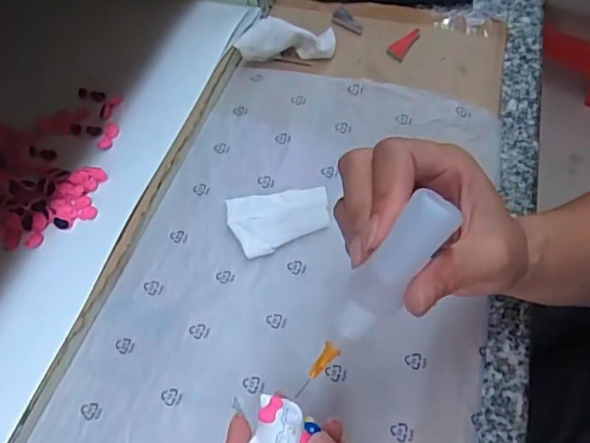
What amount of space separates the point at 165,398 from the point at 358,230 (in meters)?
0.16

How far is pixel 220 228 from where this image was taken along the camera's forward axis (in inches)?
13.83

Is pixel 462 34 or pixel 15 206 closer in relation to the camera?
pixel 15 206

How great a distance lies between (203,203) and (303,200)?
7.0 cm

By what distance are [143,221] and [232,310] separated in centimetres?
8.8

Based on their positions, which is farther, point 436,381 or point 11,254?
point 11,254

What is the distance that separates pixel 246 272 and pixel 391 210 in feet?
0.52

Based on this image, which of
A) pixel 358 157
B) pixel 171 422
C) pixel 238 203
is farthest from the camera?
pixel 238 203

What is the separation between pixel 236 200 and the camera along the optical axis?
0.36 m

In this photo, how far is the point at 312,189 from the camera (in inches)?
14.27

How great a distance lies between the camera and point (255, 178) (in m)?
0.37

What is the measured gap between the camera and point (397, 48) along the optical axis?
0.44m

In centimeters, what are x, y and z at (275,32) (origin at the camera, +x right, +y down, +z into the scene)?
(-1.6, -15.5, 42.0)

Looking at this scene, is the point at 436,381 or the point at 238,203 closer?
the point at 436,381

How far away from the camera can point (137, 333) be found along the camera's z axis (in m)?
0.32

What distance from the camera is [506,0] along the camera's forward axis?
0.49 metres

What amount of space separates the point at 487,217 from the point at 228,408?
0.560 feet

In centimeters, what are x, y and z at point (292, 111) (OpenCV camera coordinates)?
(-0.2, -8.6, 40.3)

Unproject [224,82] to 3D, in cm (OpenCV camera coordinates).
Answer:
(-5.8, -11.4, 42.1)

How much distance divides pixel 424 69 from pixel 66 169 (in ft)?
0.96

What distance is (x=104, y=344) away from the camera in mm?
319

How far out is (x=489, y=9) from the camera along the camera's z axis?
0.48 metres

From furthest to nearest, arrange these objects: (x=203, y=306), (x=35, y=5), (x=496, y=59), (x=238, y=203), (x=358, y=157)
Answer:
(x=35, y=5)
(x=496, y=59)
(x=238, y=203)
(x=203, y=306)
(x=358, y=157)
